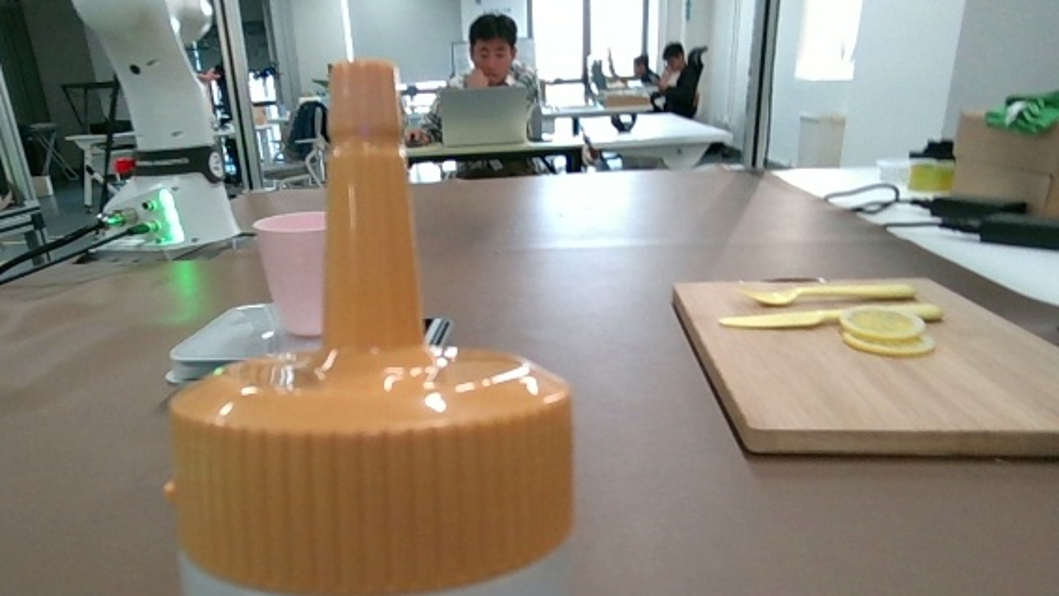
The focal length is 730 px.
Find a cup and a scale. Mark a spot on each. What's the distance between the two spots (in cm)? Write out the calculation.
Cup: pixel (293, 270), depth ≈ 52.0 cm
Scale: pixel (237, 343), depth ≈ 55.0 cm
Difference across the image ≈ 7.1 cm
Depth difference = 55.0 - 52.0 = 3.0 cm
Straight-line distance = √(difference across the image² + depth difference²) = √(7.1² + 3.0²) = 7.7 cm
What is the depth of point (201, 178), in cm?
106.7
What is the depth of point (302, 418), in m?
0.074
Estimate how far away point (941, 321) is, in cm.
56.4
